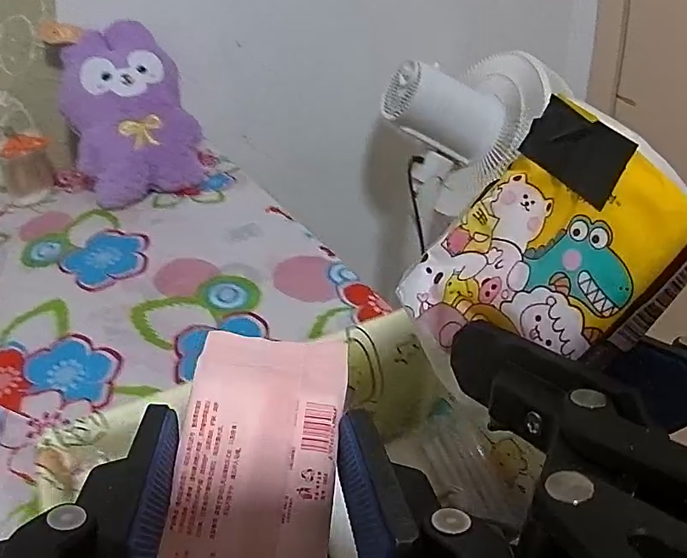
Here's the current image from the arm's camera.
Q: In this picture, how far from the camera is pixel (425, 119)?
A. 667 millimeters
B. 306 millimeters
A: A
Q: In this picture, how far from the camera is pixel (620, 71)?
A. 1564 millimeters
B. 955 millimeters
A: B
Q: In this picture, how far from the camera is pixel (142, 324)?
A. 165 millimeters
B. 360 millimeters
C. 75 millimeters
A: B
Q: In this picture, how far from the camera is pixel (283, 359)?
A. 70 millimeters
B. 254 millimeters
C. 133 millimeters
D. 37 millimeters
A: C
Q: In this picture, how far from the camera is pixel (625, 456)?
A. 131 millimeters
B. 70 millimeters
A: B
